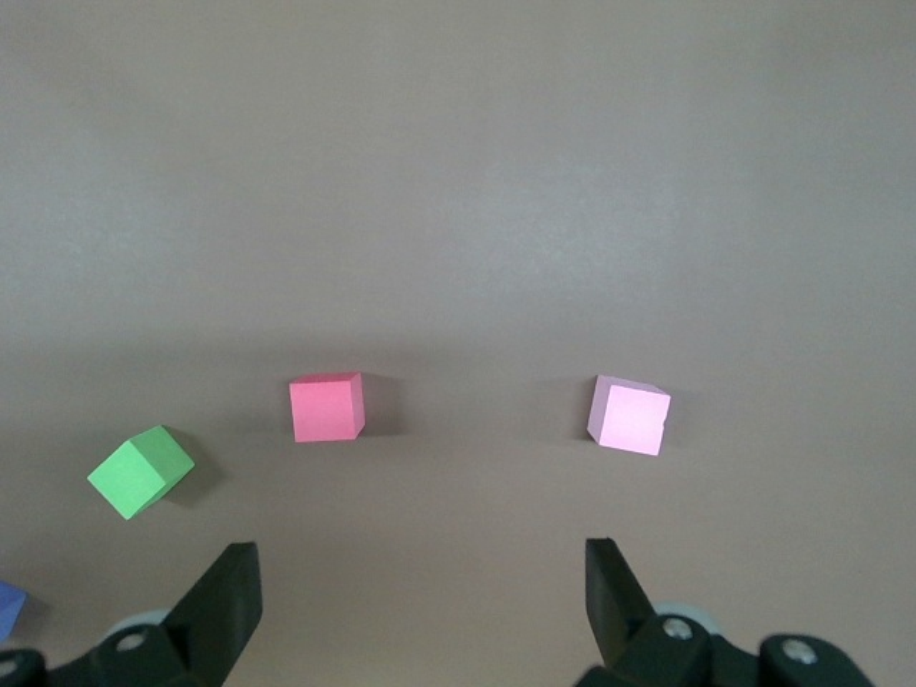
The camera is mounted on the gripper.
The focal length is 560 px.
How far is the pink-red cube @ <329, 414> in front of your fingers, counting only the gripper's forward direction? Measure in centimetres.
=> 37.8
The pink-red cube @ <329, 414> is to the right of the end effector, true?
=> no
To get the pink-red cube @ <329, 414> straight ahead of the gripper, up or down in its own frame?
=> down
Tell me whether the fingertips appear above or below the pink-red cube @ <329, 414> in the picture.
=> below
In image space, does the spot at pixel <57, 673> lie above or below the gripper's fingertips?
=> below
